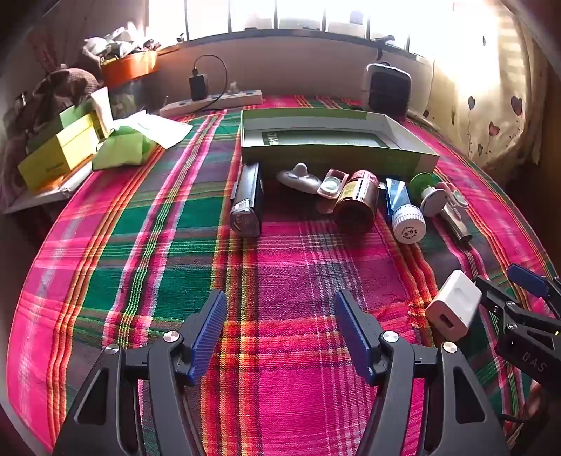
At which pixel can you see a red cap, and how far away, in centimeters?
(366, 176), 16.4 centimeters

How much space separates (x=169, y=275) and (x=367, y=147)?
0.687ft

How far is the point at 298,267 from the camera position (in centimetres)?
14.0

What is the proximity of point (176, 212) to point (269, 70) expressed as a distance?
57.9cm

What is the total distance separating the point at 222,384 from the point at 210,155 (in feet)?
0.809

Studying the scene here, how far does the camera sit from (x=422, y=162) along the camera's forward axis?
0.685 feet

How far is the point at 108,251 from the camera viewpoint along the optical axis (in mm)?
146

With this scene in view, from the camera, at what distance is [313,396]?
8.6cm

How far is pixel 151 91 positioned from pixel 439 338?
2.755 feet

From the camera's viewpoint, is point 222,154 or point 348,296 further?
point 222,154

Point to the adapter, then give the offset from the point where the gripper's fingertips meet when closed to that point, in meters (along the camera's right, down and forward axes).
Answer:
[454,303], offset (0.106, 0.005, -0.036)

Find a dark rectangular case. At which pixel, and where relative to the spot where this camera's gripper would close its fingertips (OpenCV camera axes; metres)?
(247, 200), offset (-0.022, -0.060, 0.013)

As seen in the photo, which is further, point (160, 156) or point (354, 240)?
point (160, 156)

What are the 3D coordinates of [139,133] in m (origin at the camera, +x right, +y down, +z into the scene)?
(-0.187, -0.139, 0.217)

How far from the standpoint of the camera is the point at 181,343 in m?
0.068

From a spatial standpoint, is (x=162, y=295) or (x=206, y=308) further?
(x=162, y=295)

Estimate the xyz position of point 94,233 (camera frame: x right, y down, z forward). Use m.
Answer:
(-0.191, -0.005, 0.161)

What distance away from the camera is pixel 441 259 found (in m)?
0.141

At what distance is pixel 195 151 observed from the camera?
26.1 centimetres

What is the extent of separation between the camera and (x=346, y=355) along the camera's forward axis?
10.1 cm
